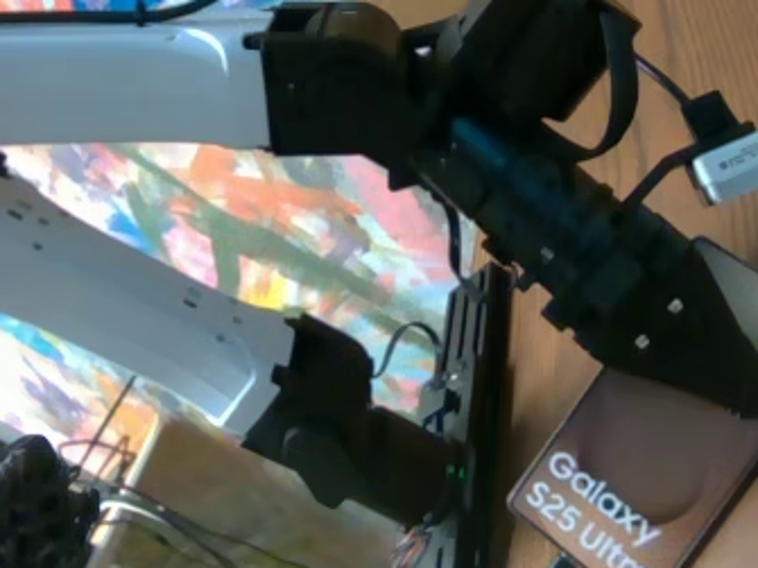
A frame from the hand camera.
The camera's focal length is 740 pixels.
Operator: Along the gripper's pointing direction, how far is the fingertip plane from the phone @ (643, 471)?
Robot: approx. 187 millimeters
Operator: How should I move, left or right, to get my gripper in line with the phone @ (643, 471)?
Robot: right
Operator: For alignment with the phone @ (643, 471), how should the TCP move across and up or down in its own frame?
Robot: right by 109 millimeters, down by 186 millimeters
